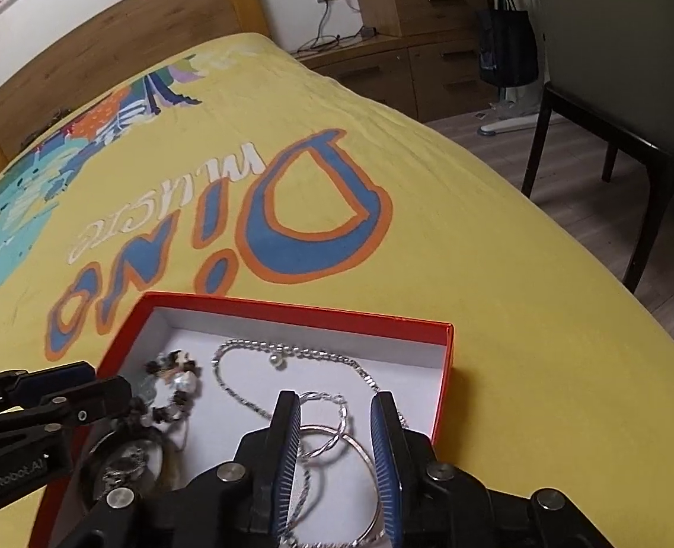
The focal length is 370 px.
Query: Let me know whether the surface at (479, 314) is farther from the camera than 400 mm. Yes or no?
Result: No.
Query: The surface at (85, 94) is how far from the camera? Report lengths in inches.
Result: 48.5 in.
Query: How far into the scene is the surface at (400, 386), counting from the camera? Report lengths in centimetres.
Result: 17.6 cm.
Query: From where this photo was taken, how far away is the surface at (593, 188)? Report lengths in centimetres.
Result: 100.2 cm.
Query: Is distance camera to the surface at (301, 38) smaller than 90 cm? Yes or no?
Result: No.
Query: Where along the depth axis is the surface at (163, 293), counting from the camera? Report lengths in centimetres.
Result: 22.0 cm.
